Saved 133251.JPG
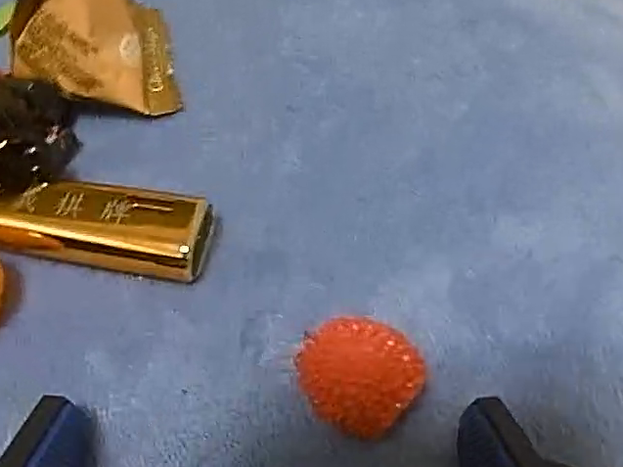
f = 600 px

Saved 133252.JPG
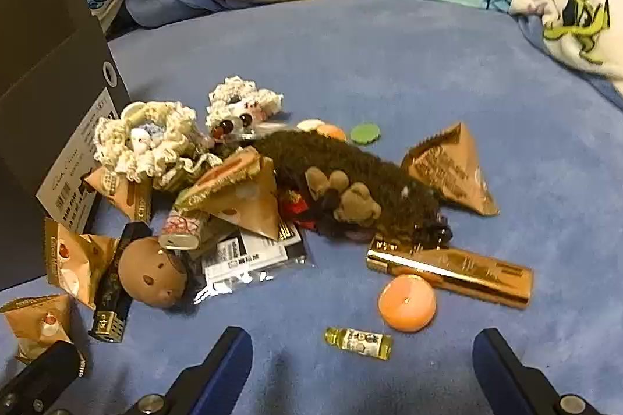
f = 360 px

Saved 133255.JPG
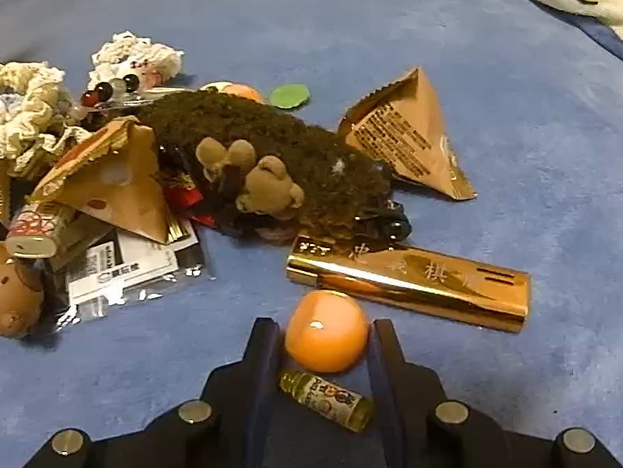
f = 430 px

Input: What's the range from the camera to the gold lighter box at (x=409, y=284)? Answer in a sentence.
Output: The gold lighter box at (x=409, y=284) sits 12.8 cm from the camera.
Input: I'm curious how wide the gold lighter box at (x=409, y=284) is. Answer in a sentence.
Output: Edge to edge, the gold lighter box at (x=409, y=284) spans 2.0 cm.
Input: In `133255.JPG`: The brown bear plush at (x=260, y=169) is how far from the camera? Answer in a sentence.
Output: Measured from the camera, the brown bear plush at (x=260, y=169) is 12.4 cm away.
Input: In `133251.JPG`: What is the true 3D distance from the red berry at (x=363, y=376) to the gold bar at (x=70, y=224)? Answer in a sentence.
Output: A string stretched from the red berry at (x=363, y=376) to the gold bar at (x=70, y=224) would measure 7.5 cm.
